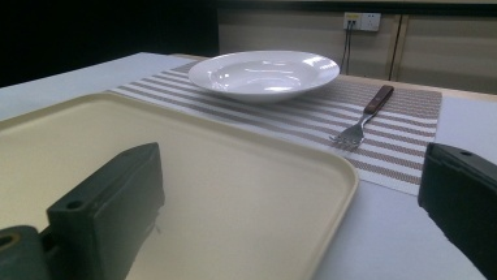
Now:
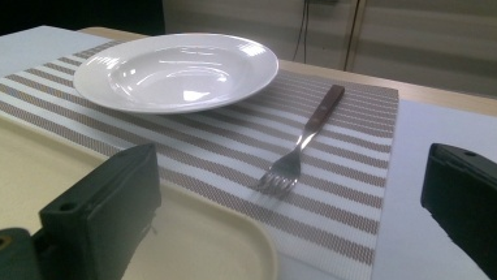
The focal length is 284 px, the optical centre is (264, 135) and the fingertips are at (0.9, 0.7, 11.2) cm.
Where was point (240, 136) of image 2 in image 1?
[311, 116]
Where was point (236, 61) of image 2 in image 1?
[303, 70]
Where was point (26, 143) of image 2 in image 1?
[161, 118]
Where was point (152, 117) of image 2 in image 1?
[243, 105]
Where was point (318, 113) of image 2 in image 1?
[373, 102]
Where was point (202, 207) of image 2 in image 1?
[296, 150]
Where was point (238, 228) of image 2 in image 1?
[324, 162]
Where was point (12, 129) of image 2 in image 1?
[151, 110]
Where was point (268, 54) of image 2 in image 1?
[330, 64]
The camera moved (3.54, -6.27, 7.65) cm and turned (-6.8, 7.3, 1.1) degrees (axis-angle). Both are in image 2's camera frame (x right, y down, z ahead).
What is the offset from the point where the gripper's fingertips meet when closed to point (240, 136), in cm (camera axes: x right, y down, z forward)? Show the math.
Match in image 1: (311, 116)
Lens distortion: small
Without the rotation = (311, 116) rotated by (6.8, -7.3, -1.1) degrees = (274, 82)
Shift in y = 82 - 136 = -54 px
Pixels from centre = 82 - 135 = -53 px
Depth = (focal length * move down - pixels from centre * move ahead) / shift = (284 * (-6.27) - (-53) * 7.65) / (-54) = (-1780.68 - (-405.45)) / (-54) = -1375.23 / (-54) = 25.5 cm
Right of the camera = (x - centre x) * depth / focal length = (240 - 264) * 25.5 / 284 = -2.2 cm
Down from the camera = (y - centre y) * depth / focal length = (136 - 135) * 25.5 / 284 = 0.1 cm
From the fingertips = (right, down, depth) - fingertips = (-2.2, 0.1, 25.5) - (0.9, 0.7, 11.2) = (-3.1, -0.6, 14.3) cm
Between the fingers? no
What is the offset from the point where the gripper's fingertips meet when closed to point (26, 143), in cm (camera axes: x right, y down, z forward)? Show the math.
Match in image 1: (161, 118)
Lens distortion: small
Without the rotation = (161, 118) rotated by (6.8, -7.3, -1.1) degrees = (115, 84)
Shift in x = 115 - 26 = 89 px
Pixels from centre = 115 - 264 = -149 px
Depth = (focal length * move right - pixels from centre * move ahead) / shift = (284 * 3.54 - (-149) * 7.65) / 89 = (1005.36 - (-1139.85)) / 89 = 2145.21 / 89 = 24.1 cm
Right of the camera ~ -20.4 cm
Down from the camera ~ 0.8 cm
From the fingertips = (right, down, depth) - fingertips = (-20.4, 0.8, 24.1) - (0.9, 0.7, 11.2) = (-21.3, 0.1, 12.9) cm
Between the fingers? no
